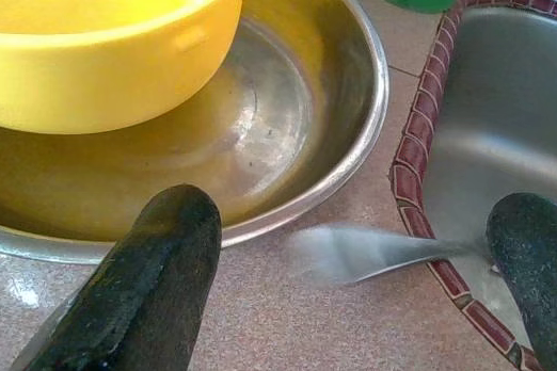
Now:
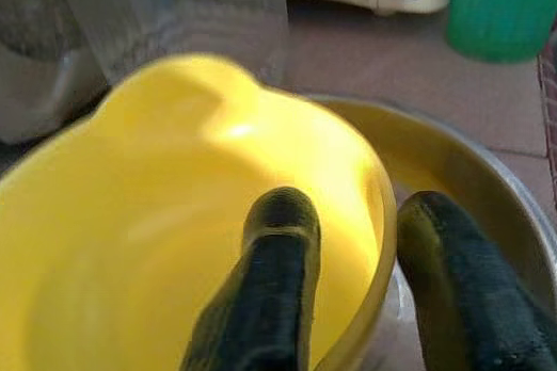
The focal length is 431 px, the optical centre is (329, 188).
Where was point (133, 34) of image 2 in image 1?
out of view
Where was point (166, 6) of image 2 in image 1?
out of view
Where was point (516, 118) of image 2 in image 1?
[406, 47]
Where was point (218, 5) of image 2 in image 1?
out of view
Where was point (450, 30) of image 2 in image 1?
out of view
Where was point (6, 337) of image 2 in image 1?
out of view
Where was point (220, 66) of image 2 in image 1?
out of view
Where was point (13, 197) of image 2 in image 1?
out of view
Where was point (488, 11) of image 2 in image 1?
out of view
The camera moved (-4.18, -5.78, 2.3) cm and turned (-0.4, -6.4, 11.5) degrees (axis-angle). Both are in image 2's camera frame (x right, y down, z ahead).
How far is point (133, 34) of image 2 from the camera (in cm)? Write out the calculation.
Match in image 1: out of view, so can't triangulate
Estimated depth ≈ 19.0 cm
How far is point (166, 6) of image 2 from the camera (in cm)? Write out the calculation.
Match in image 1: out of view, so can't triangulate
Estimated depth ≈ 18.3 cm
